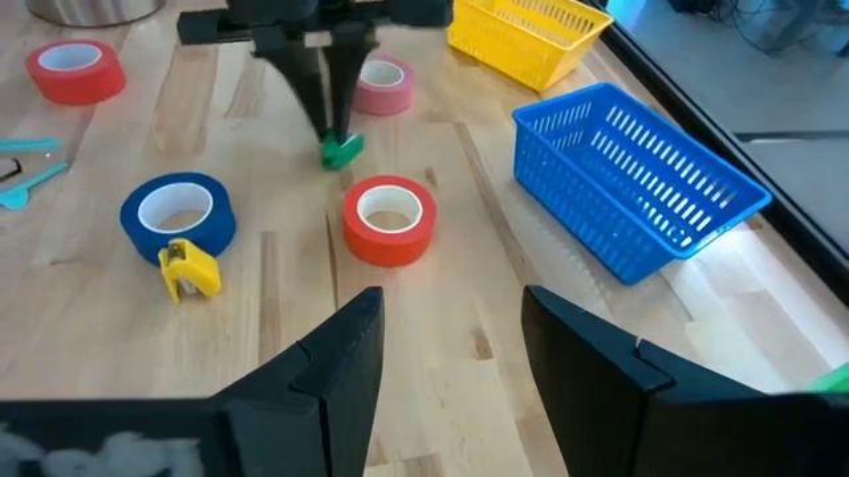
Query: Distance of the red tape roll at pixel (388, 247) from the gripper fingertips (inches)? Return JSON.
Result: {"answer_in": 6.3}
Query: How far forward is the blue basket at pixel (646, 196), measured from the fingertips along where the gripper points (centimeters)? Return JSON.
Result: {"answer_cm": 24.7}
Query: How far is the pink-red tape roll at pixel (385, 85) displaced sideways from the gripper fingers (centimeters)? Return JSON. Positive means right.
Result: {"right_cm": -4.3}
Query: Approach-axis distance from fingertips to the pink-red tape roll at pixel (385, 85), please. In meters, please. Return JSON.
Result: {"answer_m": 0.300}
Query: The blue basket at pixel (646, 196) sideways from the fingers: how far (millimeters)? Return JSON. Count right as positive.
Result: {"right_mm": 174}
